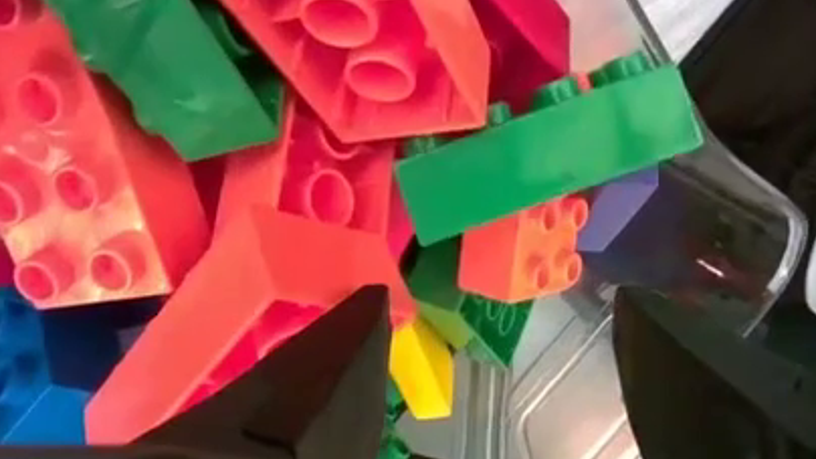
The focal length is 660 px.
the green block seen at column 588, row 136 grip opening (mm) ... 19
the green block seen at column 588, row 136 longest visible dimension (mm) ... 63
estimated depth of the green block seen at column 588, row 136 (mm) ... 138
d(the green block seen at column 588, row 136, the orange long brick seen at column 85, row 191) (mm) ... 99
